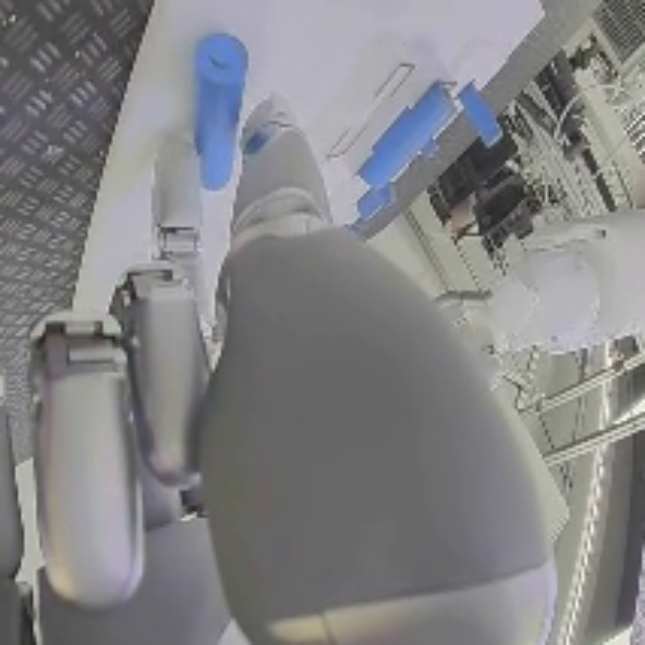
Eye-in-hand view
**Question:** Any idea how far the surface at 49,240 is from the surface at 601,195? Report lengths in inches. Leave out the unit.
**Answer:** 37.8

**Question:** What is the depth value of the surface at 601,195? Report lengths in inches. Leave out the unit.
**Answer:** 29.8

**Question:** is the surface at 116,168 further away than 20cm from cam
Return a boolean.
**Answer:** false

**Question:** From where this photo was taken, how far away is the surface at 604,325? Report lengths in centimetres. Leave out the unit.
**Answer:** 38.9

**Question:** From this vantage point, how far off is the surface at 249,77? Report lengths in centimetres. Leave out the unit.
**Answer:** 12.3

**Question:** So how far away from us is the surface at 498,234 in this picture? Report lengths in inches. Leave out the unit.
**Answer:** 74.1

